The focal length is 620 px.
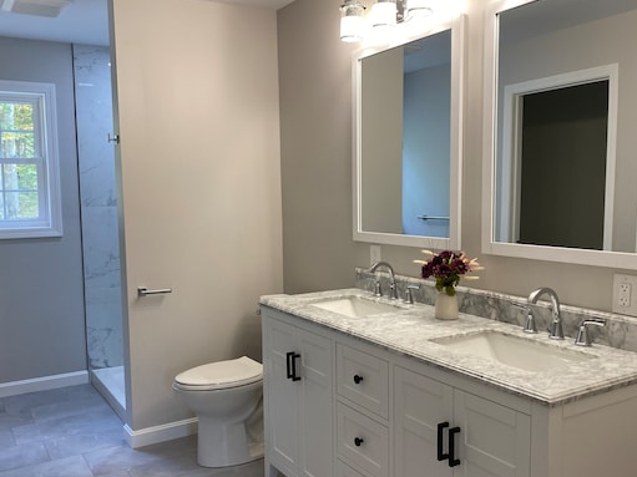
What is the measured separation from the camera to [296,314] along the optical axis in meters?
2.49

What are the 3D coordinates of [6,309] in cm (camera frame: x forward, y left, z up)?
(413, 213, -49)

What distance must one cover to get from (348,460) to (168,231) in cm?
170

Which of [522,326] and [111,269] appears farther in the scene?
[111,269]

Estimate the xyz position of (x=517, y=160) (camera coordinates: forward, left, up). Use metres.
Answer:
(2.26, -0.72, 0.28)

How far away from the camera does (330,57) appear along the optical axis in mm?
3197

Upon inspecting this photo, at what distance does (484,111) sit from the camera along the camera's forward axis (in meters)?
2.34

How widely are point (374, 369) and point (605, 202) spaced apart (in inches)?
35.9

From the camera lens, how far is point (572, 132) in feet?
6.80

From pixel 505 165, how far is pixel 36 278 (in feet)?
10.9

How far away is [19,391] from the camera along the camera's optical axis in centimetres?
418

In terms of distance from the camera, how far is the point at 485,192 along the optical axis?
7.73 ft

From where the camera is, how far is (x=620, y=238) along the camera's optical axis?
6.34 ft

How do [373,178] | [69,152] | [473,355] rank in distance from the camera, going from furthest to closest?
1. [69,152]
2. [373,178]
3. [473,355]

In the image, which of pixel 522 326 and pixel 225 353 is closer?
pixel 522 326

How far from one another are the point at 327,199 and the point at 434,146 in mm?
849

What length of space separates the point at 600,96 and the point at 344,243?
4.95 feet

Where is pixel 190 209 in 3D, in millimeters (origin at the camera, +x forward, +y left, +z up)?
(3430, 720, 160)

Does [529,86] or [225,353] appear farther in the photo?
[225,353]

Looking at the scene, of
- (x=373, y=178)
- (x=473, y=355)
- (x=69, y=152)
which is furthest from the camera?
(x=69, y=152)

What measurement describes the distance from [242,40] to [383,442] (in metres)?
2.45

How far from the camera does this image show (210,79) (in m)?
3.46

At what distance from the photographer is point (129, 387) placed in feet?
10.8
